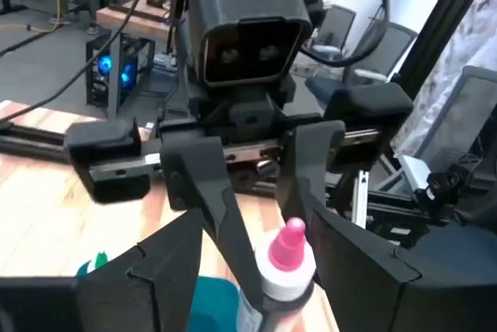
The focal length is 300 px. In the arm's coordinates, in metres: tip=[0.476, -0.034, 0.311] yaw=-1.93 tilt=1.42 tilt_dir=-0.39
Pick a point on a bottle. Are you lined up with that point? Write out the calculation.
Bottle: at (287, 265)
Where the gripper would land if lowered vertically: (241, 273)
Gap right in the picture ≈ 0.018 m
Gap up in the picture ≈ 0.001 m
Picture right, in the arm's axes = (cos(yaw), sin(yaw)) = (cos(-1.93), sin(-1.93)) = (-0.352, -0.936)
Picture up, in the arm's axes = (-sin(yaw), cos(yaw)) = (0.936, -0.352)
Move = gap right · picture right + gap up · picture up = 0.018 · (-0.352, -0.936) + 0.001 · (0.936, -0.352) = (-0.005, -0.017) m
Goal = tip + move = (0.476, -0.034) + (-0.005, -0.017) = (0.471, -0.051) m
Distance to move = √((-0.005)² + (-0.017)²) = 0.018 m
Lined up (within 0.02 m)? 0.018 < 0.02, so yes
